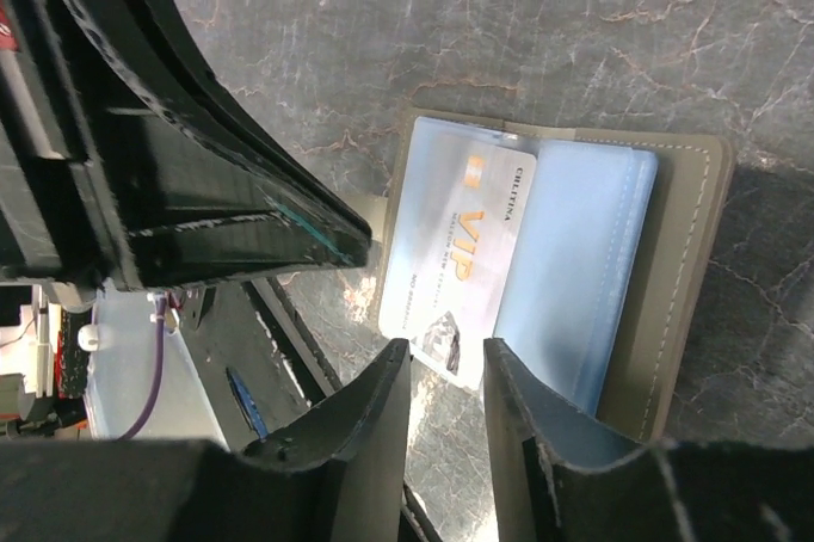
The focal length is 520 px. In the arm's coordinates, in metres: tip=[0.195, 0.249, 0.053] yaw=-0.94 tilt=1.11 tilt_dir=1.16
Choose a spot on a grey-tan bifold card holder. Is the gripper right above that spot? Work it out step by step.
Grey-tan bifold card holder: pixel (547, 229)
Where the gripper would land: (541, 337)
Error right in the image ≈ 0.020 m
Error up in the image ≈ 0.035 m
Image right, in the arm's axes = (cos(yaw), sin(yaw)) = (cos(-0.94), sin(-0.94)) = (0.590, -0.808)
Image up, in the arm's axes = (-sin(yaw), cos(yaw)) = (0.808, 0.590)
Move = error right × image right + error up × image up = 0.020 × (0.590, -0.808) + 0.035 × (0.808, 0.590) = (0.040, 0.004) m
New position = tip + move = (0.195, 0.249) + (0.040, 0.004) = (0.235, 0.253) m
Distance to move = √(0.040² + 0.004²) = 0.040 m
Lined up (within 0.02 m)? 0.040 ≥ 0.02, so no
